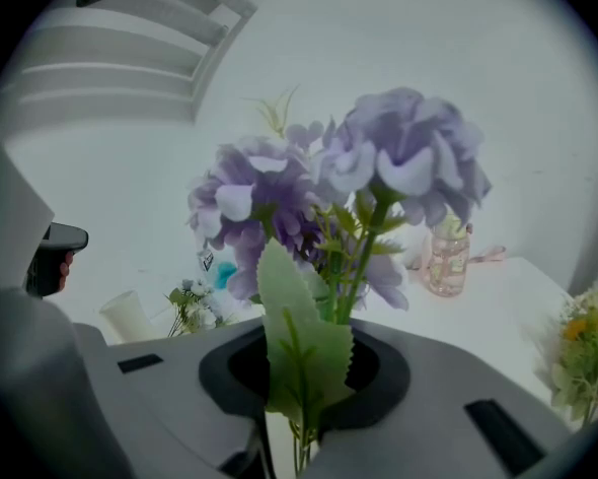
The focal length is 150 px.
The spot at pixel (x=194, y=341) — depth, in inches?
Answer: 2.4 in
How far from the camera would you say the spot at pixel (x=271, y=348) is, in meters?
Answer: 0.069 m
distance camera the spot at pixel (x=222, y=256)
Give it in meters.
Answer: 0.711 m
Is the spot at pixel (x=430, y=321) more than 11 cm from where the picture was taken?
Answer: yes
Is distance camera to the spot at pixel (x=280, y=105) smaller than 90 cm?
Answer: yes
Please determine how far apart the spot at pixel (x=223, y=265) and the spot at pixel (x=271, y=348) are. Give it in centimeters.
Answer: 68.8 cm
